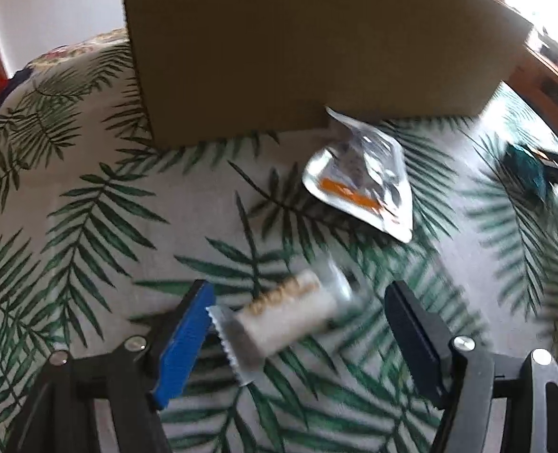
Which is nearer to the camera, would you say: the silver pouch at pixel (364, 184) or the white bar at pixel (289, 319)?
The white bar.

depth from camera for the spot at (167, 34)
10.4 centimetres.

I want to know how far the spot at (456, 85) is from the camera.
18.6 centimetres.

How far into the scene is the spot at (360, 353), counting from the camera?
11.8 centimetres.

Say the depth of the spot at (334, 452).
9.3 centimetres.

I'd like to know the distance between the spot at (377, 297) and the spot at (360, 353).
2.9 centimetres.

